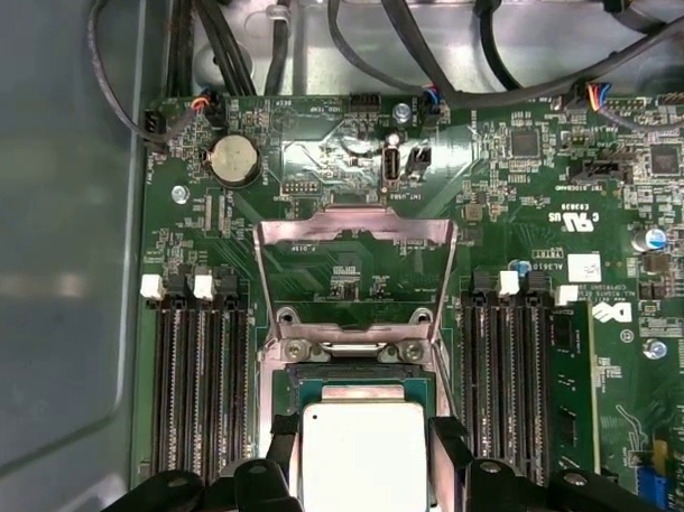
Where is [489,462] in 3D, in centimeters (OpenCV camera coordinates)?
(3.6, 5.1, 10.8)

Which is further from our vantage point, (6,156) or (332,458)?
(332,458)

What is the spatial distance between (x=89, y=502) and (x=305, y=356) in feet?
0.303

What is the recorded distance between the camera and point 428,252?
18.4cm

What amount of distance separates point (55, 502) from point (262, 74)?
188mm

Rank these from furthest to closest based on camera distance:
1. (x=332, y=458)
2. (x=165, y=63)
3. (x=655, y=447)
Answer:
(x=165, y=63) → (x=655, y=447) → (x=332, y=458)

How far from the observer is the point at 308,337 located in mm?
175

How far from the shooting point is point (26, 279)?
12.4 centimetres

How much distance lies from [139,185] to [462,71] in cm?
15.4

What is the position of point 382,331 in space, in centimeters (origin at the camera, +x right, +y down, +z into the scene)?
(1.6, 3.0, 17.5)

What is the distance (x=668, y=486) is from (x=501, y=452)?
0.189ft

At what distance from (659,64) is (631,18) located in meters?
0.045

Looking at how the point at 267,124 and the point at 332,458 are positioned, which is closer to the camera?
the point at 332,458

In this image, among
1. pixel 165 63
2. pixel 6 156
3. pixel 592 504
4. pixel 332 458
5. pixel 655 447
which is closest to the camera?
pixel 592 504

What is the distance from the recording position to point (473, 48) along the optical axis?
8.16 inches

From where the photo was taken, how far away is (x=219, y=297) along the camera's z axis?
0.176 m

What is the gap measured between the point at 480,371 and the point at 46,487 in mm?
153

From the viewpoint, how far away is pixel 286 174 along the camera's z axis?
0.189 m

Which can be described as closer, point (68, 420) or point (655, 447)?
point (68, 420)

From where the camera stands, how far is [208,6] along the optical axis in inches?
8.05

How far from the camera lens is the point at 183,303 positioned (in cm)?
17.0

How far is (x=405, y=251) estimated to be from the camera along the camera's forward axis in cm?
18.4

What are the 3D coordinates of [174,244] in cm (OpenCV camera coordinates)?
(-7.1, -0.5, 18.7)
